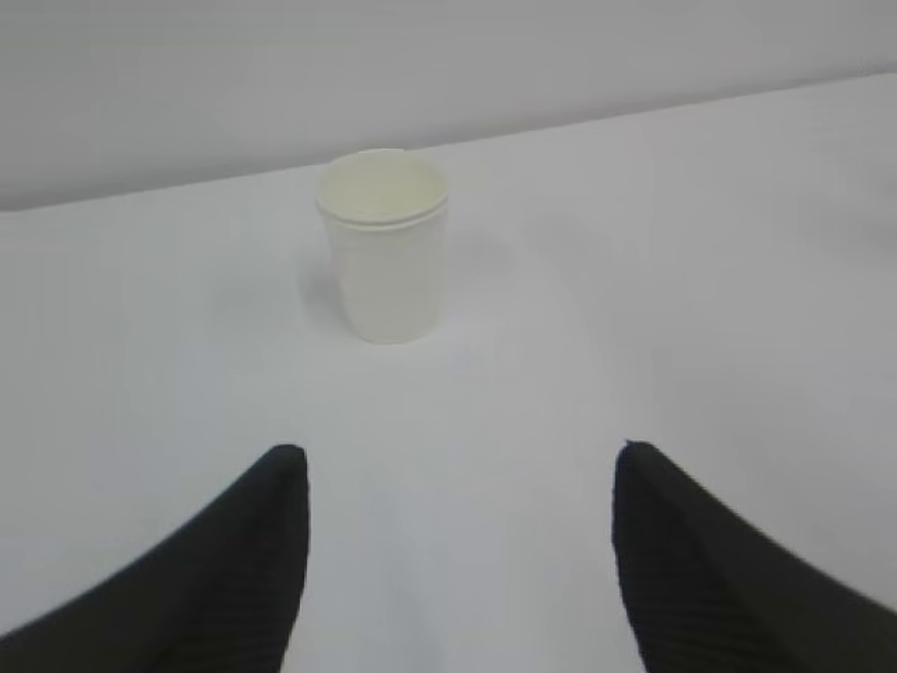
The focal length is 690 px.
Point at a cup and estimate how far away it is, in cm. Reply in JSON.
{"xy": [383, 246], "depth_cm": 32.6}
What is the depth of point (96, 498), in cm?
29.4
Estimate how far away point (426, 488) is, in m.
0.295
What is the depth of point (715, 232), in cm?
45.8
